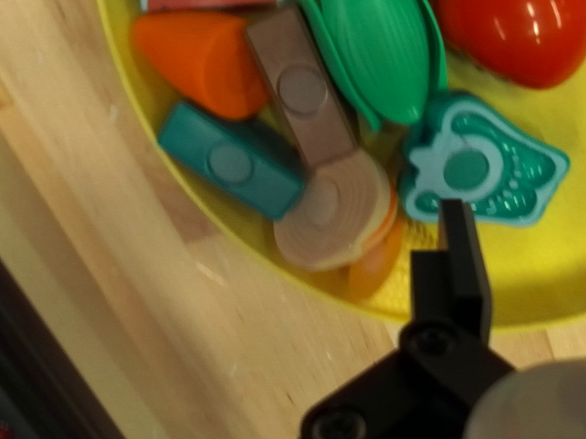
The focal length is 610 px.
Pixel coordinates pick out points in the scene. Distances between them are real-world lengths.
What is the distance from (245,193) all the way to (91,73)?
8.2 cm

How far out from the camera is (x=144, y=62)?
8.96 inches

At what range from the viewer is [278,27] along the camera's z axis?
20.0cm

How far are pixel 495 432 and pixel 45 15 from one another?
0.780 feet

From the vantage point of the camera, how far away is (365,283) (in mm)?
234

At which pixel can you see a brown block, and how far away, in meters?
(303, 88), 0.206 meters

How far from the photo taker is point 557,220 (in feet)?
0.768

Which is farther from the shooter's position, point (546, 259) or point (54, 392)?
point (54, 392)

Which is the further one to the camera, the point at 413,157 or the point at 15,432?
the point at 15,432

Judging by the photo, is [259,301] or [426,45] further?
[259,301]

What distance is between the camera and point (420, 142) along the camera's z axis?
212 mm

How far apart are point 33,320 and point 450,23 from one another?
24.1cm

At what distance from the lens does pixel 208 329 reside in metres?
0.305

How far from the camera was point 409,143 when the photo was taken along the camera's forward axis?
216mm

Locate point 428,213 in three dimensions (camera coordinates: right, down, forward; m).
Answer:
(0.049, -0.002, 0.218)

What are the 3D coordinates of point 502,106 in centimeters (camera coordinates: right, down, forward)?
(7.8, -4.2, 21.9)

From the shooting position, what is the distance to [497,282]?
0.248 metres

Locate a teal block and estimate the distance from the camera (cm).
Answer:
(231, 157), 22.3 cm

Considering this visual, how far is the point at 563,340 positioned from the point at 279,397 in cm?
14.4
